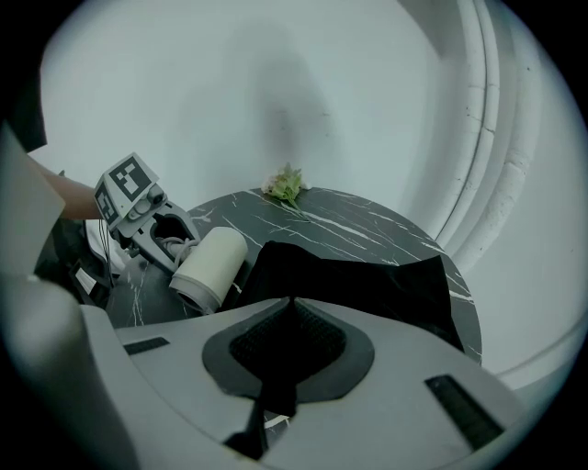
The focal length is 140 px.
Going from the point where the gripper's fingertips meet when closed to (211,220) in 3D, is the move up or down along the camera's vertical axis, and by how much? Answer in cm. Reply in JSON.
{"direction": "up", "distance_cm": 9.0}

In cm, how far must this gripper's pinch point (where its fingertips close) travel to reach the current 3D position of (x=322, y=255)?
16.5

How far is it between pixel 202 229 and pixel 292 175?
342mm

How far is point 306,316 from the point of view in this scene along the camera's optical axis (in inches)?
3.67

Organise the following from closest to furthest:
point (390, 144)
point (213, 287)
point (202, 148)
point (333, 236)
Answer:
point (213, 287) → point (333, 236) → point (202, 148) → point (390, 144)

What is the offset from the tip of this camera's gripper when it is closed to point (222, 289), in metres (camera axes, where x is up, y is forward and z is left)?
(-0.017, 0.049, 0.082)

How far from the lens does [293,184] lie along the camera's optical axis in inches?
17.75

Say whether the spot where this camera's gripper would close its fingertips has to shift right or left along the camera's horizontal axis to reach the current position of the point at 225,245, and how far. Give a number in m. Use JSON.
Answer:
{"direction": "left", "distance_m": 0.088}

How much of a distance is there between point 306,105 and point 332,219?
42.5cm

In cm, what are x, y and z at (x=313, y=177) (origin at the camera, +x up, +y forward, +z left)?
(23.3, 54.8, -8.2)

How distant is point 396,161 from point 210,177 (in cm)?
82.4

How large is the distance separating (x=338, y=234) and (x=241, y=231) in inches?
8.98

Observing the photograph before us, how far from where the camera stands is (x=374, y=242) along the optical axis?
0.289 m

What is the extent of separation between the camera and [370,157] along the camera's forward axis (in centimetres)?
51.3

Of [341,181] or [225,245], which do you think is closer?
[225,245]

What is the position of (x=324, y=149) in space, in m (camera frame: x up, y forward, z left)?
(0.331, 0.486, -0.120)

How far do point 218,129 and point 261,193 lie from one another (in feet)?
0.943

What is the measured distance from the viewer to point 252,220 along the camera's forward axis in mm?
354

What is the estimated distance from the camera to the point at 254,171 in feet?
1.661

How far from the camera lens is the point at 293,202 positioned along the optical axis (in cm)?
43.8

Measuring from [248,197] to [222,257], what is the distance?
0.352m

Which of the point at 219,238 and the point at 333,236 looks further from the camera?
the point at 333,236

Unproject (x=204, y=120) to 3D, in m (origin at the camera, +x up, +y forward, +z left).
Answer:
(0.401, 0.358, 0.317)

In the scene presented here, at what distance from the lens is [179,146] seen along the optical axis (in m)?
0.384

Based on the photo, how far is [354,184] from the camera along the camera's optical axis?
58.2 cm

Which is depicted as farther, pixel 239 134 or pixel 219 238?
pixel 239 134

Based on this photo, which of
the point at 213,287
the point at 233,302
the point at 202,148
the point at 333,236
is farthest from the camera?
the point at 202,148
